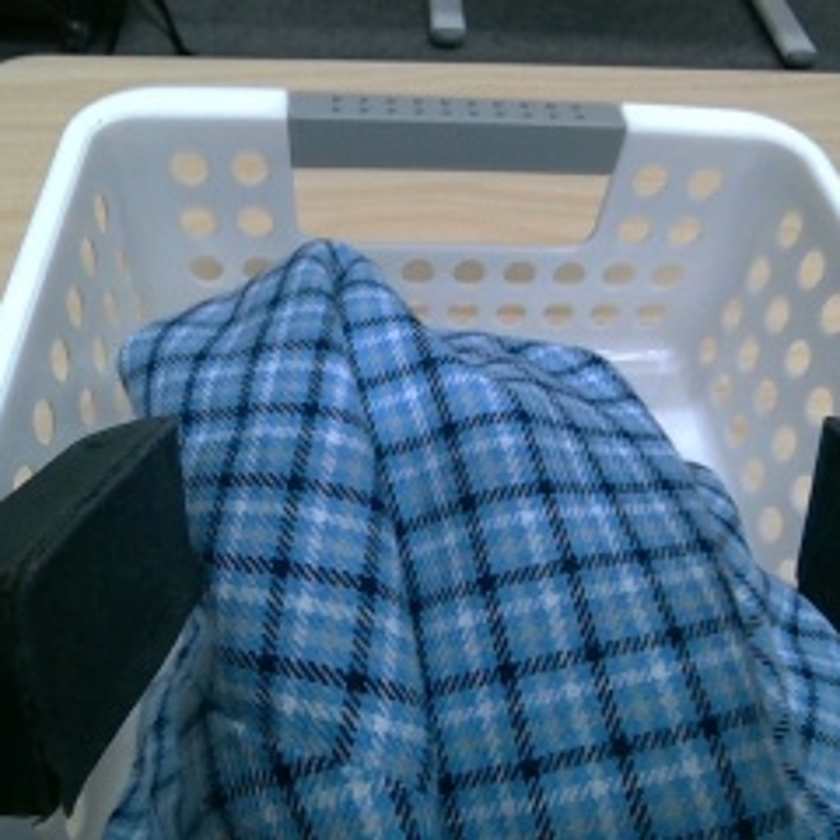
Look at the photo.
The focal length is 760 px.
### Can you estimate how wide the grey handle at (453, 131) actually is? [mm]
16 millimeters or so.

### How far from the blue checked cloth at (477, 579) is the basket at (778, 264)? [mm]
It comes to 134 millimeters.

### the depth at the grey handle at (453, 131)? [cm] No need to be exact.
Close to 18 centimeters.

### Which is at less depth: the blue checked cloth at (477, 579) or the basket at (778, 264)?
The blue checked cloth, it seems.

